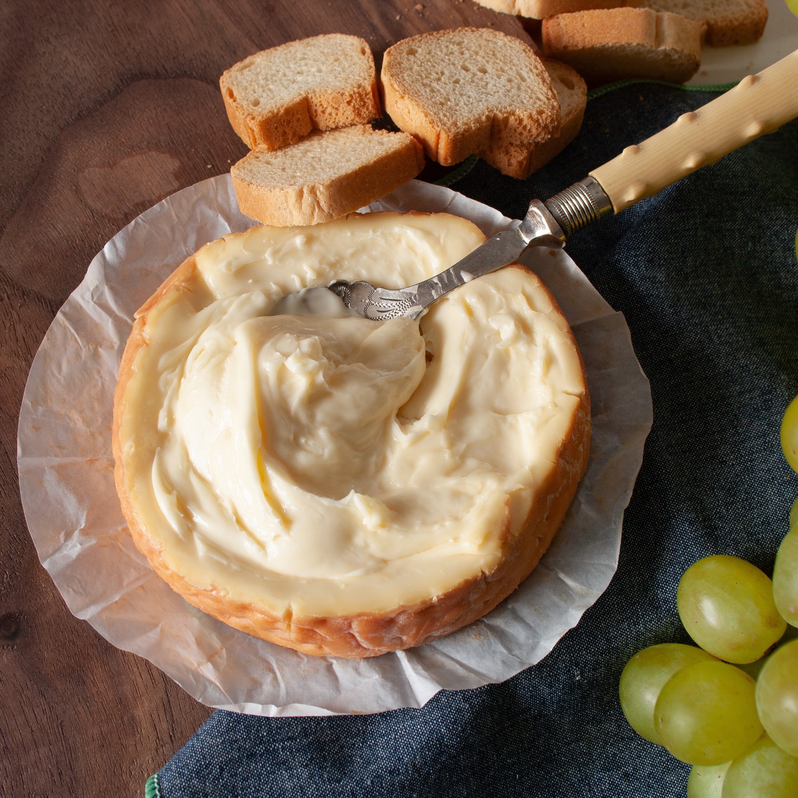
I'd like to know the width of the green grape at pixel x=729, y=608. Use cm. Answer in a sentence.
A gripper closing on the green grape at pixel x=729, y=608 needs an opening of about 2.1 cm.

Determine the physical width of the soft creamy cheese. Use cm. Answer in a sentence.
The real-world width of the soft creamy cheese is close to 10.6 cm.

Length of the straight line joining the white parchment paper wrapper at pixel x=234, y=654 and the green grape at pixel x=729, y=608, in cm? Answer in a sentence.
Measured in 3D, the distance from the white parchment paper wrapper at pixel x=234, y=654 to the green grape at pixel x=729, y=608 is 11.4 cm.

